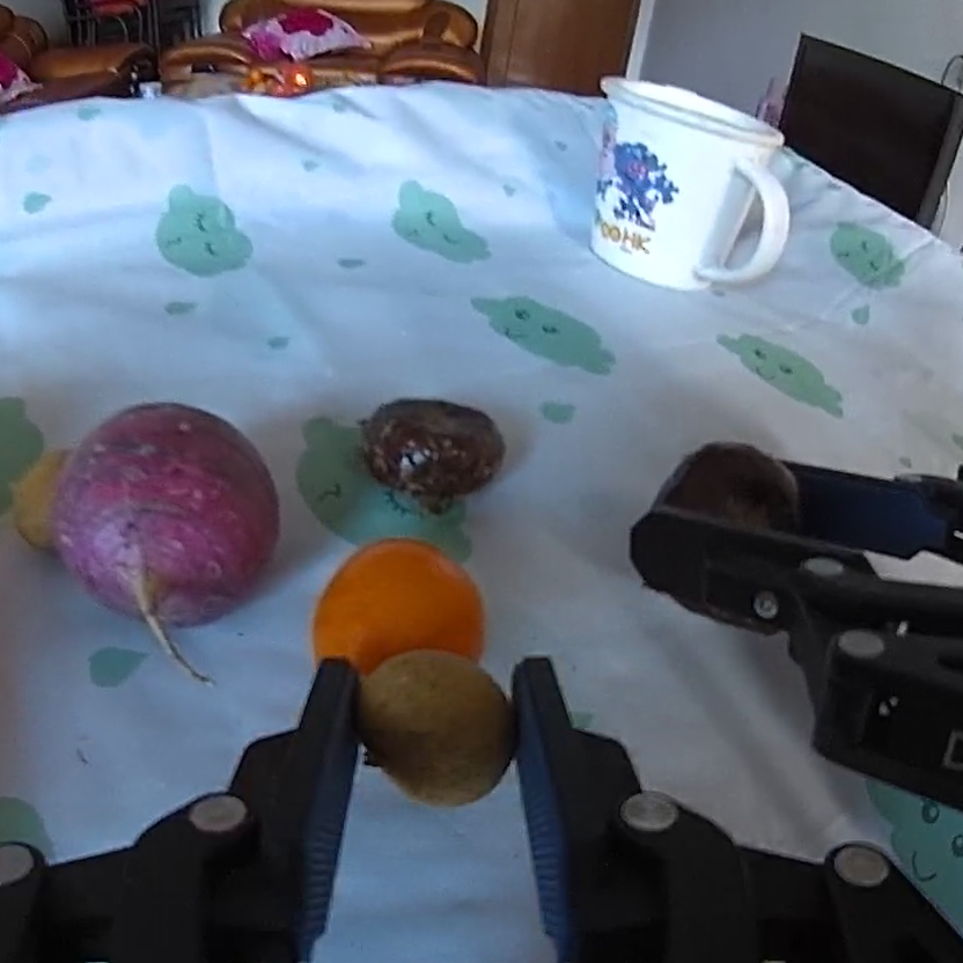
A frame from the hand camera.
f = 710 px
Is the orange or is the small brown-yellow fruit at (439, 741) the farther one from the camera?
=> orange
How wide do my fingers need to spread to hold the dark brown fruit at (433, 451)? Use cm. Round it.
=> 4
Tell me which of the purple round root and the dark brown fruit at (433, 451) sits nearer to the lens.
=> purple round root
How long would a straight line from the purple round root at (163, 513) to the small brown-yellow fruit at (439, 741) be? Use cm. Round it.
=> 7
Can you measure the orange at (398, 610) to the dark brown fruit at (433, 451)? Use cm. Round it.
=> 6
